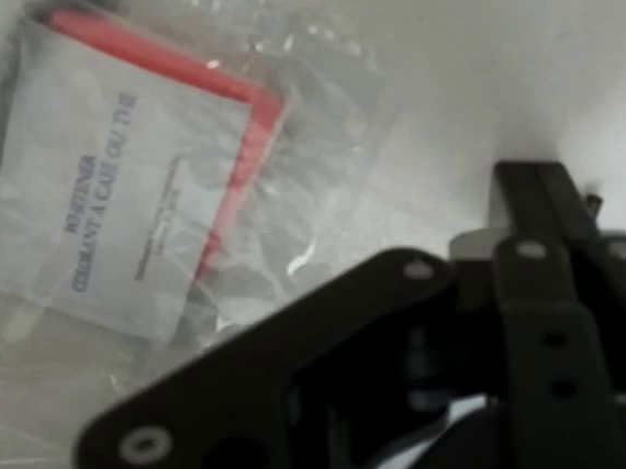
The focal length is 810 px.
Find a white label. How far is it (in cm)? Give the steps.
Location: (120, 151)
Edge pixels: (3, 152), (214, 223)
Size in pixels = sqrt((214 - 3)**2 + (223 - 152)**2) = 223 px
Real size ~ 4.3 cm
Depth = focal length * real size / size in pixels = 810 * 4.3 / 223 = 15.6 cm
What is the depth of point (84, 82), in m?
0.15
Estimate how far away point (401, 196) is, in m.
0.17
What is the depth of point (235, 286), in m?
0.17
